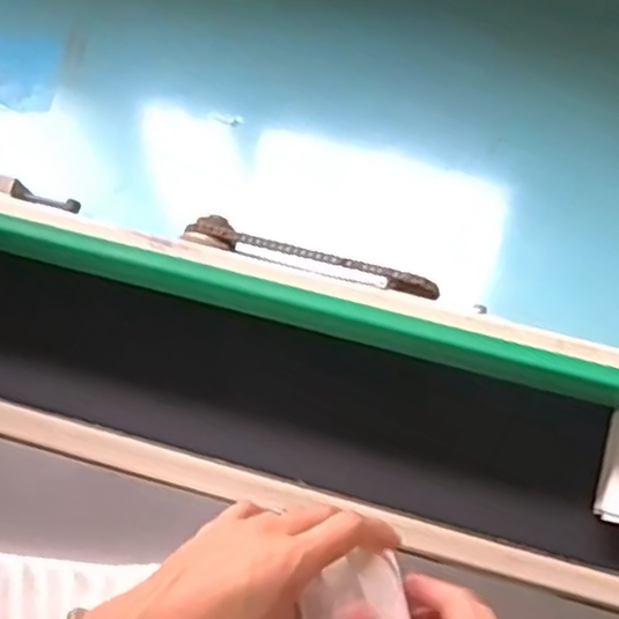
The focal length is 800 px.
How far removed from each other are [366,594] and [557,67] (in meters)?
1.780

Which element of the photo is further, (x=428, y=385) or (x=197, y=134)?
(x=197, y=134)

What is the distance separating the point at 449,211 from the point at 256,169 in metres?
0.553

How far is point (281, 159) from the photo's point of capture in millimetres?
2215

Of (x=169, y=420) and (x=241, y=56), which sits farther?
(x=241, y=56)

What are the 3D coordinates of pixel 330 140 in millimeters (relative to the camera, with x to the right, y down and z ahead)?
(60, -456, 2187)

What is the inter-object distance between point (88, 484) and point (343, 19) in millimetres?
1424

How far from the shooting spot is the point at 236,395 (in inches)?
31.25

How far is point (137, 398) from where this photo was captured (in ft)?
2.562

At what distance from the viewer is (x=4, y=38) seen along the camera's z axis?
1762mm

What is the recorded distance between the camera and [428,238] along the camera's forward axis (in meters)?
2.311

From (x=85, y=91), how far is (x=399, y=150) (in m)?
0.825

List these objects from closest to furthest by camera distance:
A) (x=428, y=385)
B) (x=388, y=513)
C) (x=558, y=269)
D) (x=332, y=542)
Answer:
1. (x=332, y=542)
2. (x=388, y=513)
3. (x=428, y=385)
4. (x=558, y=269)

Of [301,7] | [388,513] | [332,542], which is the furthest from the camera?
[301,7]

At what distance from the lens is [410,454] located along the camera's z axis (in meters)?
0.785

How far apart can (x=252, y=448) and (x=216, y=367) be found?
0.302 feet

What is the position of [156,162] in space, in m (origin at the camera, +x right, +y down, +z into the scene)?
(-0.391, -0.378, 2.115)

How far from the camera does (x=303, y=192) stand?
7.440ft

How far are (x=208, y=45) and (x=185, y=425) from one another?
1.416m

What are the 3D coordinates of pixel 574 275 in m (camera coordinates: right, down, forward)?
(0.731, -0.091, 2.172)

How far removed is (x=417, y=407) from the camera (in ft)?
2.561

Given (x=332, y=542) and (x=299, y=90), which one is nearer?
(x=332, y=542)

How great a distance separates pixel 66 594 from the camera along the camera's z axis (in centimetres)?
45.9
